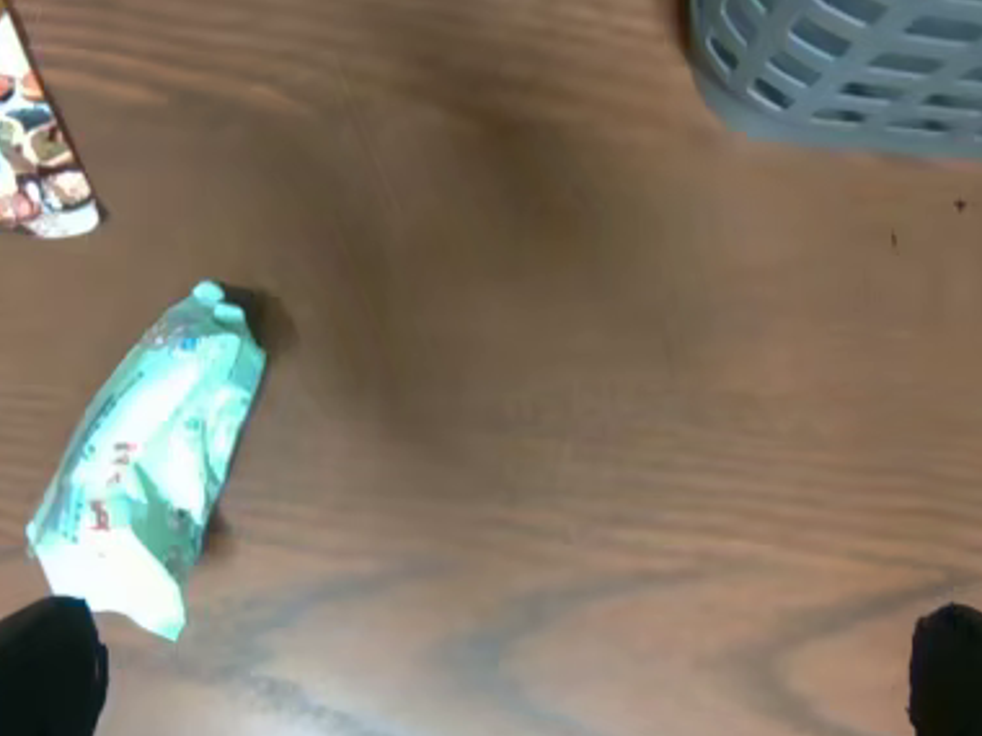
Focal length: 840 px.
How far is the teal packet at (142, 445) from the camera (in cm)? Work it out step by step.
Physical size ≈ 5.3 cm
Edges: (78, 425), (228, 472)
Apparent size = √((228 - 78)² + (472 - 425)²) = 157 px
Depth = focal length × physical size / apparent size = 840 × 5.3 / 157 = 28.4 cm
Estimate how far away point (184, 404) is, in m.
0.277
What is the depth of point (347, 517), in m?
0.323
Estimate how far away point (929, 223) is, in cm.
37.8
